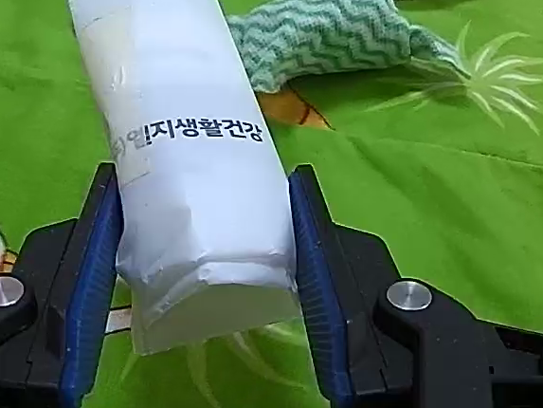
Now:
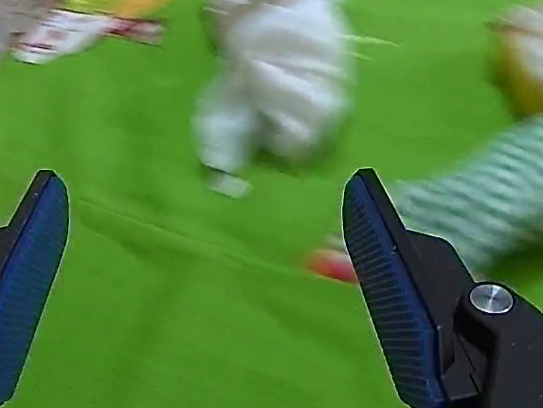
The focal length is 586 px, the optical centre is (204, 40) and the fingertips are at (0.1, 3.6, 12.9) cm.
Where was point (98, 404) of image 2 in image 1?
out of view
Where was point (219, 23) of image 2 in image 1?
out of view
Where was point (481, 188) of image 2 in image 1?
[283, 7]
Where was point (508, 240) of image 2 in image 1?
[306, 50]
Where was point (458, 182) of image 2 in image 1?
[267, 5]
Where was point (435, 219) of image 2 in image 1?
[240, 36]
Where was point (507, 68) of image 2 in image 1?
out of view
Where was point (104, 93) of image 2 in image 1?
out of view
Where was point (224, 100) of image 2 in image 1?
out of view
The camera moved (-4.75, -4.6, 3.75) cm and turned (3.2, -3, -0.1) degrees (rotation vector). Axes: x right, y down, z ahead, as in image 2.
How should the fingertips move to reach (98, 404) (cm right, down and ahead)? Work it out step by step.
Same point in image 1: out of view, so can't triangulate
Estimated depth ≈ 16.0 cm
Right of the camera ≈ -3.4 cm
Down from the camera ≈ 11.7 cm
From the fingertips = (right, down, depth) − fingertips = (-3.4, 11.7, 16.0) − (0.1, 3.6, 12.9) = (-3.5, 8.1, 3.1) cm
Is that point where the fingertips would close? no
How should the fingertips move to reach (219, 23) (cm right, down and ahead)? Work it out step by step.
Same point in image 1: out of view, so can't triangulate
Estimated depth ≈ 27.7 cm
Right of the camera = (x − centre x) × depth / focal length = (219 − 204) × 27.7 / 586 = 0.7 cm
Down from the camera = (y − centre y) × depth / focal length = (23 − 40) × 27.7 / 586 = -0.8 cm
From the fingertips = (right, down, depth) − fingertips = (0.7, -0.8, 27.7) − (0.1, 3.6, 12.9) = (0.6, -4.4, 14.8) cm
Is that point where the fingertips would close? no
